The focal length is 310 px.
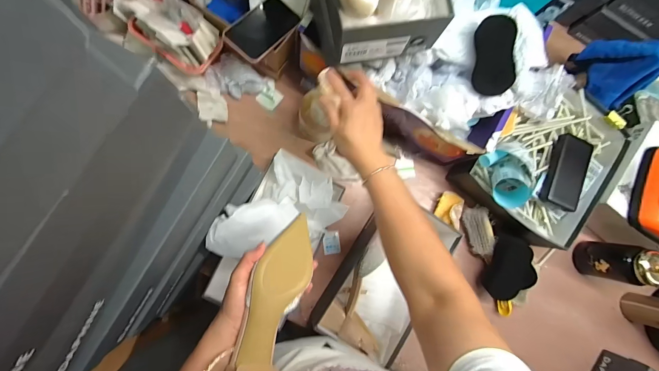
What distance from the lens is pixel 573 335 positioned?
71.8 cm

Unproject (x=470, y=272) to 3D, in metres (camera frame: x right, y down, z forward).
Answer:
(0.308, 0.189, 0.672)

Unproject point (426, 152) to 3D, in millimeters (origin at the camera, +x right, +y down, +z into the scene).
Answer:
(218, -74, 691)

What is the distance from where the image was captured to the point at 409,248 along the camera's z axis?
15.72 inches

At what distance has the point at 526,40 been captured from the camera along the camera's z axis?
52.0 centimetres

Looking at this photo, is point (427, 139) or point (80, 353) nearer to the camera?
point (80, 353)

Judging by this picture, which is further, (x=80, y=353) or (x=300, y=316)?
(x=300, y=316)

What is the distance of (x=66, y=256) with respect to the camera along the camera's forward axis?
19.5 cm

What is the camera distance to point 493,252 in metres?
0.64

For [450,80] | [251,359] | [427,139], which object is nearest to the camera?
[251,359]

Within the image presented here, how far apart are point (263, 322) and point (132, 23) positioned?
596 millimetres

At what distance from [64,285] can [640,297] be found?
1.05m

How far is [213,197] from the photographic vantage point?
0.44 metres

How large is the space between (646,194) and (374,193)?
1.885ft

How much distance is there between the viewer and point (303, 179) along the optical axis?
596 millimetres

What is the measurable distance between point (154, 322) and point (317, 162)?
734 mm

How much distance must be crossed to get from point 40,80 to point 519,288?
731mm

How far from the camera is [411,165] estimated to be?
0.68 m

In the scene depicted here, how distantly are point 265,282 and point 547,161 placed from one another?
0.63 meters

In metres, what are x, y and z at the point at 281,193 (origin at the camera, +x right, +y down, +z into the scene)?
(-0.092, 0.015, 0.591)

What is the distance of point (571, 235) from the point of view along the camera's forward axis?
619 mm

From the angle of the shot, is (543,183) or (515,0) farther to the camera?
(543,183)

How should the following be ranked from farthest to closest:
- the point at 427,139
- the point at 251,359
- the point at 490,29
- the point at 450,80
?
the point at 427,139 → the point at 450,80 → the point at 490,29 → the point at 251,359
